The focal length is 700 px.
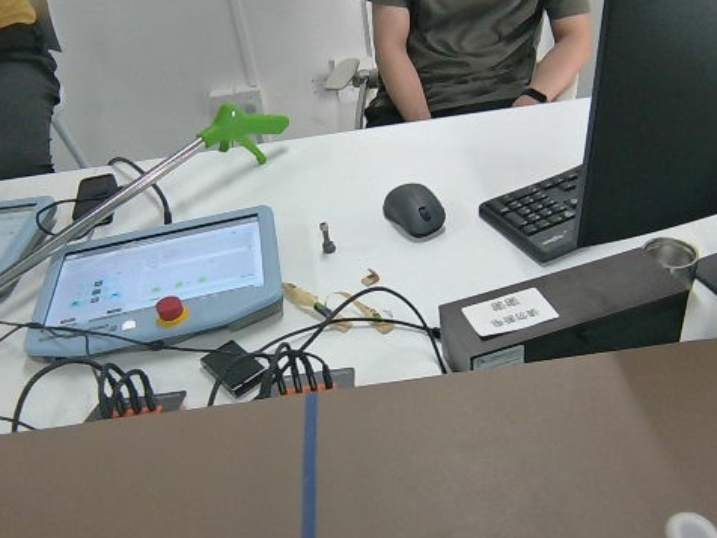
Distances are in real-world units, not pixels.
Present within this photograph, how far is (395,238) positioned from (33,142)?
82.9cm

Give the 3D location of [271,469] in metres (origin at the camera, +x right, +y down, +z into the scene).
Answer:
(-0.063, 0.147, 0.510)

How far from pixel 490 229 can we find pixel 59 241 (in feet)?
1.823

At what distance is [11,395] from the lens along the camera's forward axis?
765 millimetres

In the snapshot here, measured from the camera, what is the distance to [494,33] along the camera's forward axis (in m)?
1.563

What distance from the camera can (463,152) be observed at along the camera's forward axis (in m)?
1.065

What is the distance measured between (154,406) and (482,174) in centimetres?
56.9

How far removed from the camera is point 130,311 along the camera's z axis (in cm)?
80.8

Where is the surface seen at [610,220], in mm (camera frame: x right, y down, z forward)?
(221, -42, 605)

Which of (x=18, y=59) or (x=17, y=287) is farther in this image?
(x=18, y=59)

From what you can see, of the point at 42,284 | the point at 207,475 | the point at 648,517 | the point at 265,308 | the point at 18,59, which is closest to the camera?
the point at 648,517

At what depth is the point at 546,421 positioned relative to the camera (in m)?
0.510

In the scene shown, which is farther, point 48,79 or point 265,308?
point 48,79

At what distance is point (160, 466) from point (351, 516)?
0.157 m

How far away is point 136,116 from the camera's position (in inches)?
95.33

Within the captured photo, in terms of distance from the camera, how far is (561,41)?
5.092ft

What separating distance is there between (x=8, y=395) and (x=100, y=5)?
1.771m

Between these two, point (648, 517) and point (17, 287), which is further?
point (17, 287)

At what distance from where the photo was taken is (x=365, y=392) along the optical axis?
0.557 meters

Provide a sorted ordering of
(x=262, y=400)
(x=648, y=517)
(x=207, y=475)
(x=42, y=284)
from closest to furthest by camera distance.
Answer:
(x=648, y=517) < (x=207, y=475) < (x=262, y=400) < (x=42, y=284)

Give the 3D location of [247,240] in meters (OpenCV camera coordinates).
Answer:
(-0.141, -0.036, 0.891)

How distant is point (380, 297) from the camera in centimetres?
81.1

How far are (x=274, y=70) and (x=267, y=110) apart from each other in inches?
5.76
